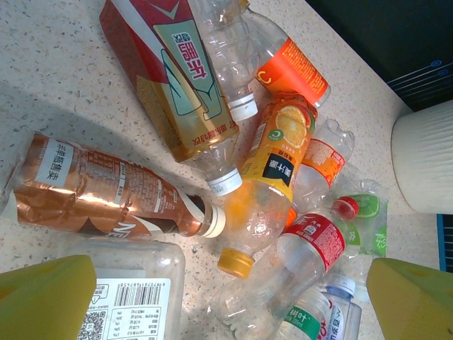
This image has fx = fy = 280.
Operator: If the arm is centered on the pale printed label seen at [57, 159] and needs to be centered on the yellow cap seen at [235, 262], does it move left or right in the camera view? Answer in JSON.
Robot: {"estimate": "right"}
Operator: If this picture were projected onto a screen, which side would the white barcode label seen at [128, 307] be on for the audience in front: left or right? Answer in JSON.
Robot: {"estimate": "left"}
Operator: Could a small leftward step, from the camera's view, help line the gripper up with the white barcode label seen at [128, 307]? Answer in JSON.
Robot: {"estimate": "yes"}
Operator: Which way should the pale printed label seen at [57, 159] be pushed to move it toward the nearest side edge of the photo, left or right? Answer in JSON.
Robot: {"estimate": "left"}
Operator: If y increases upward from the bottom of the image, is the y of the pale printed label seen at [57, 159] minus the y of the white barcode label seen at [128, 307] positive or negative? Answer in JSON.
Robot: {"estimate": "positive"}
